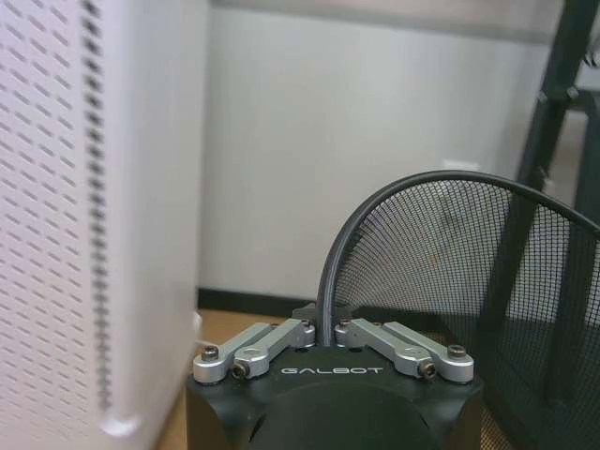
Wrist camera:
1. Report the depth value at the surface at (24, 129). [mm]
301 millimeters
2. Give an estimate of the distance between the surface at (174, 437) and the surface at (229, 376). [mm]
495 millimeters
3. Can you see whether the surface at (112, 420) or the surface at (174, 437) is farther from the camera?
The surface at (174, 437)
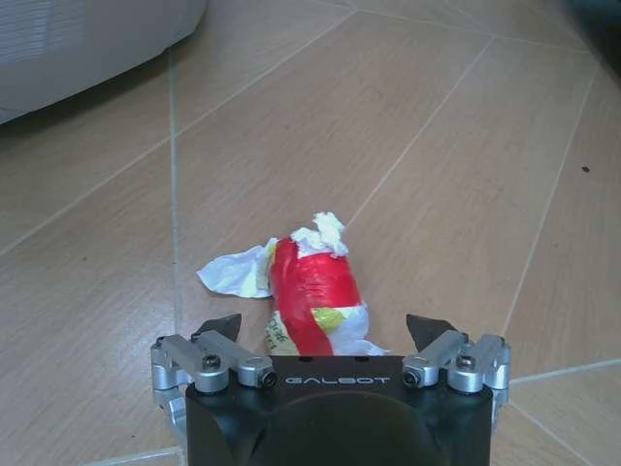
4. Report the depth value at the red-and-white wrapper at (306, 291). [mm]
202 millimeters
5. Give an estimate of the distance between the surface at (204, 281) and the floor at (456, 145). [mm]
271 millimeters
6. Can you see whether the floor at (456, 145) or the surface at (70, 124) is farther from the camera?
The floor at (456, 145)
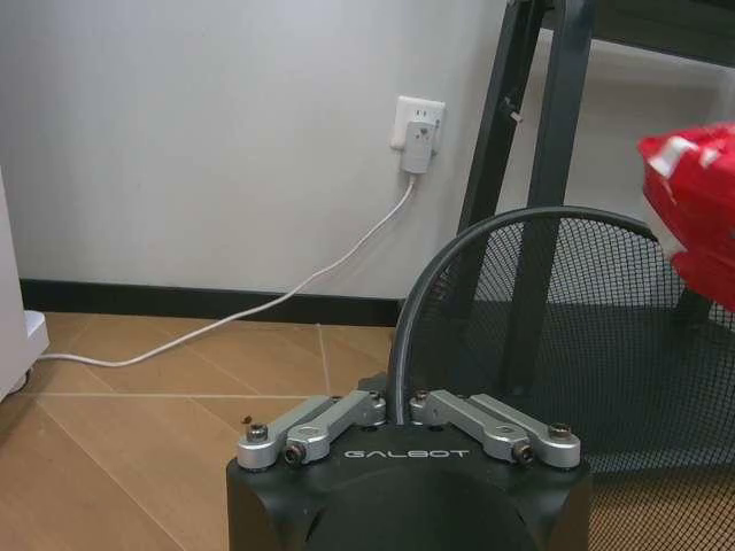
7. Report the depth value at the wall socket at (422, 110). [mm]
754 millimeters
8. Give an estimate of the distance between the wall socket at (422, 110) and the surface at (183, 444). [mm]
612 millimeters
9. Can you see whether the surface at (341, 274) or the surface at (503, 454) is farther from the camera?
The surface at (341, 274)
